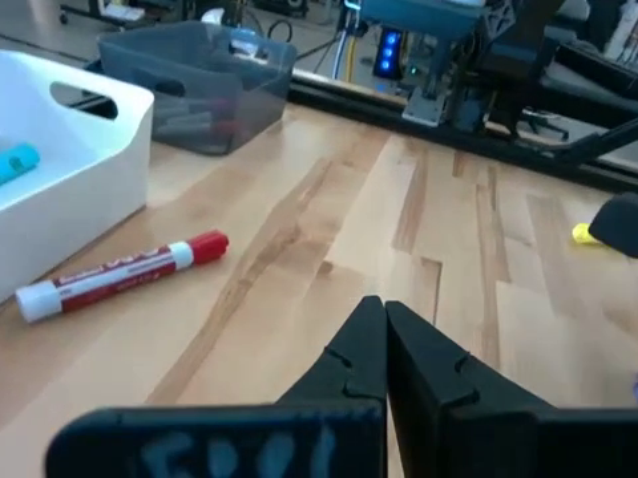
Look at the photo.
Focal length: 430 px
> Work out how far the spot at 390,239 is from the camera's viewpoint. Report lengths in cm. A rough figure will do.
It's about 36 centimetres away.
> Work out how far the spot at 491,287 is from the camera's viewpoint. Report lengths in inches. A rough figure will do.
13 inches.
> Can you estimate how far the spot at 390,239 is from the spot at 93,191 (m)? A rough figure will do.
Somewhere around 0.22 metres.
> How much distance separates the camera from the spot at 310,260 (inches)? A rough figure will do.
That's 12 inches.
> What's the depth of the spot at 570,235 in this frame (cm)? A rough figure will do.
Depth: 41 centimetres.
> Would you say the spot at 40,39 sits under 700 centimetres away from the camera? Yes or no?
Yes.
